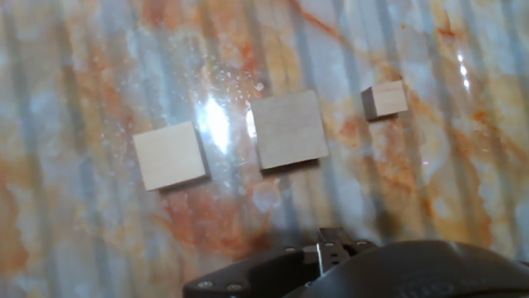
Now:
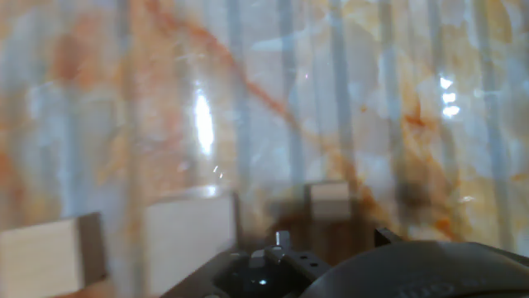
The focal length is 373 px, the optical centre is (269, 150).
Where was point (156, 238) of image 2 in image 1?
[260, 127]
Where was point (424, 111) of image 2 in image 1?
[453, 24]
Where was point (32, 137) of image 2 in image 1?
[134, 73]
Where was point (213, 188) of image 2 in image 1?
hidden
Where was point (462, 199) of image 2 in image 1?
[493, 94]
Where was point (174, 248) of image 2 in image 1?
[275, 134]
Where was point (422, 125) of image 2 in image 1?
[453, 35]
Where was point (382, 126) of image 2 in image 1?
[420, 39]
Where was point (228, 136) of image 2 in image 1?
[293, 59]
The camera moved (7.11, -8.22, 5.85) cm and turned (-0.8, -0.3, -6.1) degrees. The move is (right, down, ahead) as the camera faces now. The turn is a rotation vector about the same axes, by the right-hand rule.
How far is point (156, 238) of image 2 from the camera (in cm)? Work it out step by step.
Match in image 1: (260, 127)
Lens distortion: small
Without the rotation = (260, 127) rotated by (0.8, 0.3, 6.1) degrees = (265, 121)
Shift in y = 121 - 238 = -117 px
Pixels from centre = 121 - 150 = -29 px
Depth = (focal length * move down - pixels from centre * move ahead) / shift = (373 * (-8.22) - (-29) * 5.85) / (-117) = (-3066.06 - (-169.65)) / (-117) = -2896.41 / (-117) = 24.8 cm
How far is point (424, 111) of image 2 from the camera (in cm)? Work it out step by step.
Match in image 1: (453, 24)
Lens distortion: small
Without the rotation = (453, 24) rotated by (0.8, 0.3, 6.1) degrees = (469, 38)
Shift in y = 38 - 111 = -73 px
Pixels from centre = 38 - 150 = -112 px
Depth = (focal length * move down - pixels from centre * move ahead) / shift = (373 * (-8.22) - (-112) * 5.85) / (-73) = (-3066.06 - (-655.2)) / (-73) = -2410.86 / (-73) = 33.0 cm
